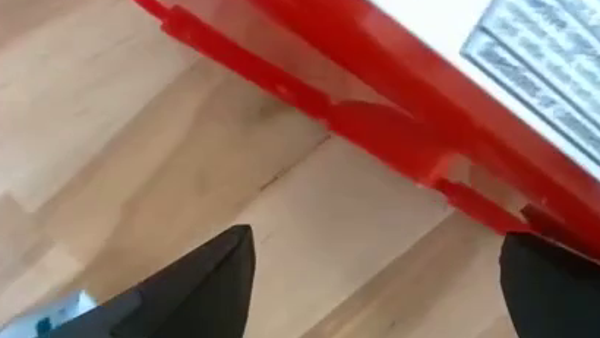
### Which is closer to the camera if you compare the spot at pixel (167, 329) and the spot at pixel (13, 207)?
A: the spot at pixel (13, 207)
B: the spot at pixel (167, 329)
B

### Estimate the real-world distance between the spot at pixel (147, 100) and the spot at pixel (120, 274).
A: 2.0 in
B: 1.3 in
A

### How far are the spot at pixel (13, 207) and the spot at pixel (158, 51) from each other?
A: 1.3 in
B: 2.1 in
C: 0.8 in
B

